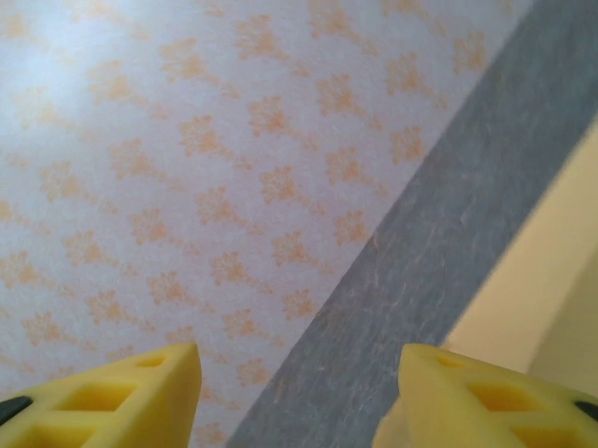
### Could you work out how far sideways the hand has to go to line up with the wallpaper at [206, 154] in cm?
12.4 centimetres left

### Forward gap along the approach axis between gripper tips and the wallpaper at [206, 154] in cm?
41.1 centimetres

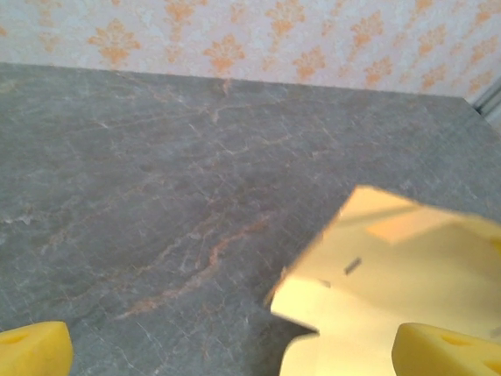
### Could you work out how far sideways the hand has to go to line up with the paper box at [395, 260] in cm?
11.8 centimetres right

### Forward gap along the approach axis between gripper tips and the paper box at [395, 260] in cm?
13.9 centimetres

